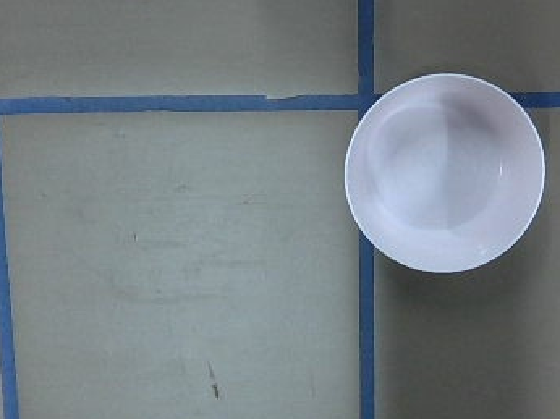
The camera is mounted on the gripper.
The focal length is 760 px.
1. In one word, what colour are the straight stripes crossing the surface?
Blue
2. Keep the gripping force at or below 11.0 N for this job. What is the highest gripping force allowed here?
11.0 N
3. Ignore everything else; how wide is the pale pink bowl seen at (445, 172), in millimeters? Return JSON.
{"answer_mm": 118}
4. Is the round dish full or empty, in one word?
Empty
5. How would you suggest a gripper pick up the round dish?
Pinch its rim gently
